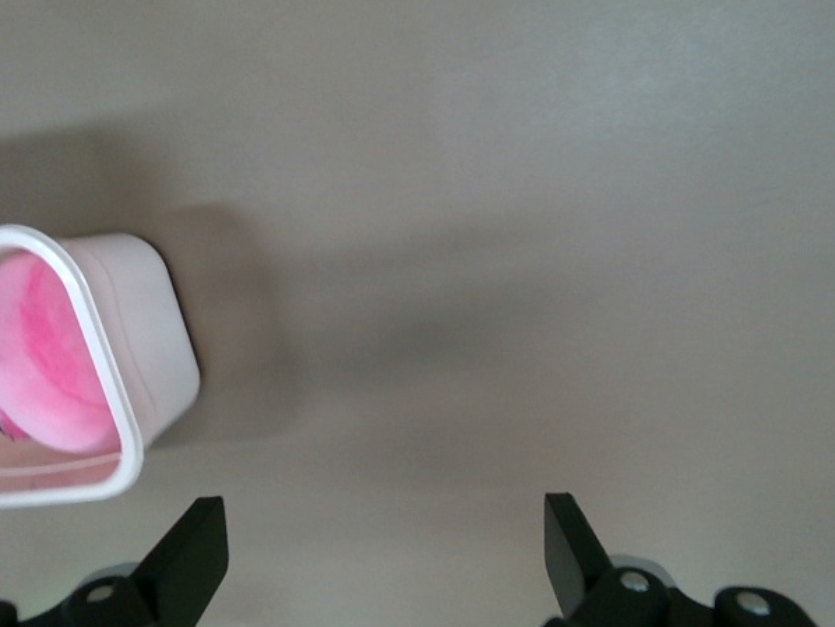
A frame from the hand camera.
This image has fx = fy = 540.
The sideways correction needed to align the end effector with the box at (145, 366) is twenty-three centimetres left.
Taken left-right from the claw, the toy at (34, 353) is located thirty centimetres left.
The approach-axis offset between the TCP and the box at (145, 366) is thirty-one centimetres.
